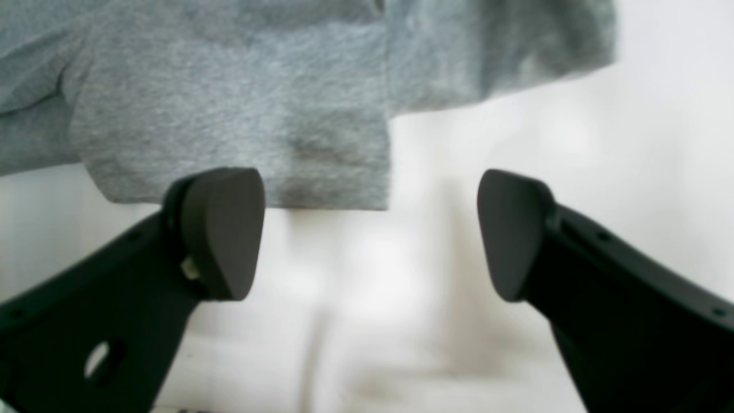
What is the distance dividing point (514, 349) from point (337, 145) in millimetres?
121

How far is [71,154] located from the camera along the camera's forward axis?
0.619ft

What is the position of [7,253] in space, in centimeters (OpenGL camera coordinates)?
(-25.1, -3.2, -21.4)

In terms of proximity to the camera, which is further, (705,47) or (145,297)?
(705,47)

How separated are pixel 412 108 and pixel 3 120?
266 mm

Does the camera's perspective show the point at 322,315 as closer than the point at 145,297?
No

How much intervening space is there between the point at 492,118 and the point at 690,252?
9.1cm

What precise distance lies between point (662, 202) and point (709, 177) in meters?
0.018

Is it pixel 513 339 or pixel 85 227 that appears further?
pixel 85 227

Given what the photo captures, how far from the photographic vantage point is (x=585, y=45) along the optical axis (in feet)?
0.395

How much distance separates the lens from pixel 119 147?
17.6 centimetres

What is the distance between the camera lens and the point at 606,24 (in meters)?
0.117

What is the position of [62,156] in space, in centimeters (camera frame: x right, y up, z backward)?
(-18.8, 3.1, -19.1)

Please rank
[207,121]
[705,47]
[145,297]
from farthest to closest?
[207,121] > [705,47] > [145,297]

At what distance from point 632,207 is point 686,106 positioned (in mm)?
41

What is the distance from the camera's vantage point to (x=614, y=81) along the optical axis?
0.396 ft

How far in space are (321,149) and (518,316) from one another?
116 mm

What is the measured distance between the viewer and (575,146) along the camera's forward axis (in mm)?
126

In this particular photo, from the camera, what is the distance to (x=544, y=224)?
0.218 feet

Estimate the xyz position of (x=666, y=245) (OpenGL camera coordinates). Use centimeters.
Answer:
(11.5, -1.5, -12.0)

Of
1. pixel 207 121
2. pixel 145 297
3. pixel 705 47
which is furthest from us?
pixel 207 121

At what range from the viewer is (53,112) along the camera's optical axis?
0.621 feet

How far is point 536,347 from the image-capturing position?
135mm
